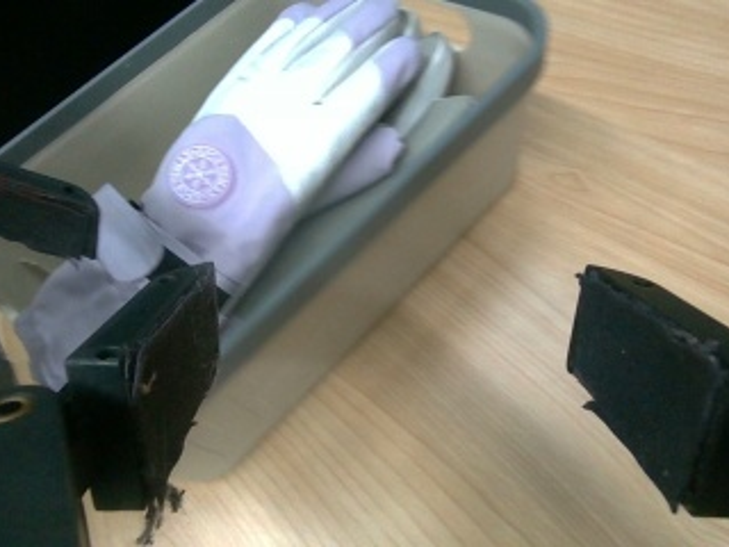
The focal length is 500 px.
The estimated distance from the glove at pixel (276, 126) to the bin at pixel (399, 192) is 8cm.
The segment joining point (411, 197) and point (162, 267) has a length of 11cm.
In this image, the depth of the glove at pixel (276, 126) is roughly 22cm.
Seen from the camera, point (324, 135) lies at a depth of 22cm.
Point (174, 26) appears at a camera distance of 28cm.
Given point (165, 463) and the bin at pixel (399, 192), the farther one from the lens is the bin at pixel (399, 192).
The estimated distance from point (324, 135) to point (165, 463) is 17cm.
